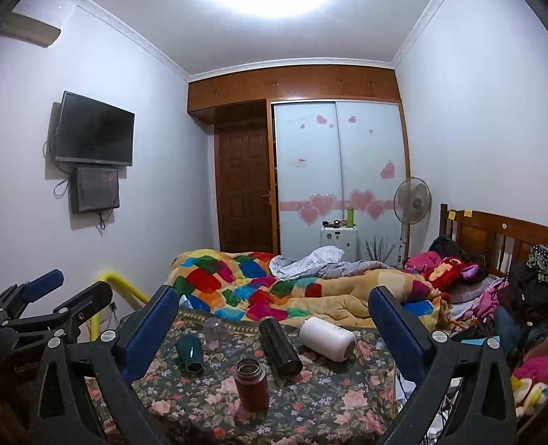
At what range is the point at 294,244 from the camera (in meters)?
2.447

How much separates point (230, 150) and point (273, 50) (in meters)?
1.512

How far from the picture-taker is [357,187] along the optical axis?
88.90 inches

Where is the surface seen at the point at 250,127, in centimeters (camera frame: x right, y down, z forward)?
(-32.1, -131.2, 291.7)

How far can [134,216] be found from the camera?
1.589m

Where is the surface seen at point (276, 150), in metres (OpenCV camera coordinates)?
(0.030, -0.780, 2.352)

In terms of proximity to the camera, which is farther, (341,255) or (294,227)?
(294,227)

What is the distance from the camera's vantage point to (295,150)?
2322 millimetres

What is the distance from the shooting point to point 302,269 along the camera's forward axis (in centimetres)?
124.4

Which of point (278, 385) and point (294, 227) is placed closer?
point (278, 385)

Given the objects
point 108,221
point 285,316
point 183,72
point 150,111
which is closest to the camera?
point 285,316

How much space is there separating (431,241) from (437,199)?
0.408m

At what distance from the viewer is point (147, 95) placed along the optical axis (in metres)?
1.586

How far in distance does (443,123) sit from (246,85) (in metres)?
2.071

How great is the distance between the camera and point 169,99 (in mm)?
1977

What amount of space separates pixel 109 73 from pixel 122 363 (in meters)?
1.931

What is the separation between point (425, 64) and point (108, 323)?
128.34 inches

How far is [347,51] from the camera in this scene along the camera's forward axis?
183.6 cm

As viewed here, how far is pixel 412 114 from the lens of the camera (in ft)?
5.964

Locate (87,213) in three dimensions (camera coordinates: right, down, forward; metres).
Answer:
(-1.195, -0.060, 1.086)

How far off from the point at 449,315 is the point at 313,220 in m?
1.747

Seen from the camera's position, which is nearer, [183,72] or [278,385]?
[278,385]

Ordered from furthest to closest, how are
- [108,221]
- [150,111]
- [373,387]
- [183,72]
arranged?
[183,72], [150,111], [108,221], [373,387]
